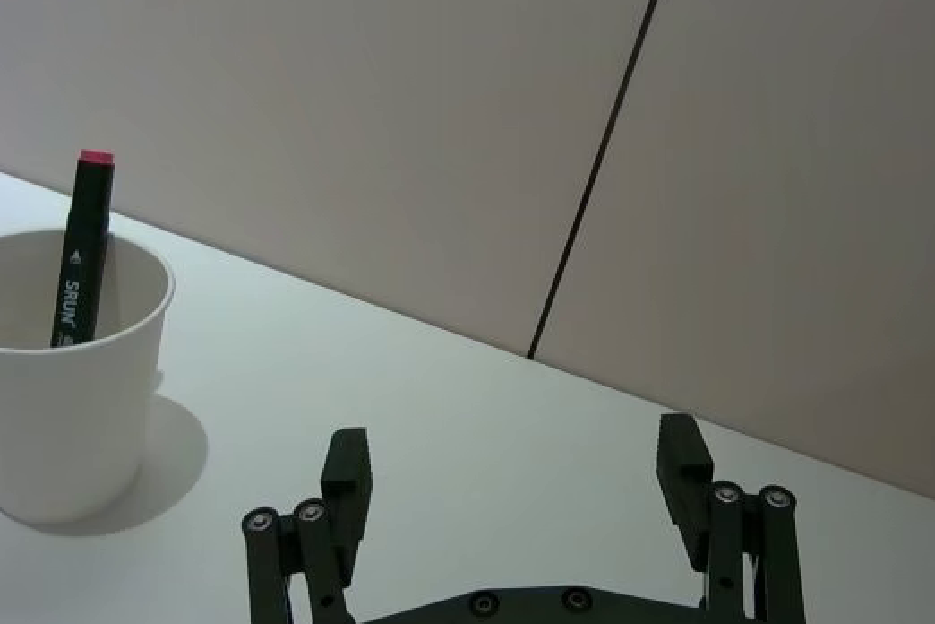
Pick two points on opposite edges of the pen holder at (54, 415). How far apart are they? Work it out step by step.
Actual span ≈ 14.6 cm
Edges: (51, 230), (51, 522)
Span in pixels = 522 - 230 = 292 px
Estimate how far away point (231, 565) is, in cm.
36.0
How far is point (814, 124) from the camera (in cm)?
45.8
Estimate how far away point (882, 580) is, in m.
0.490
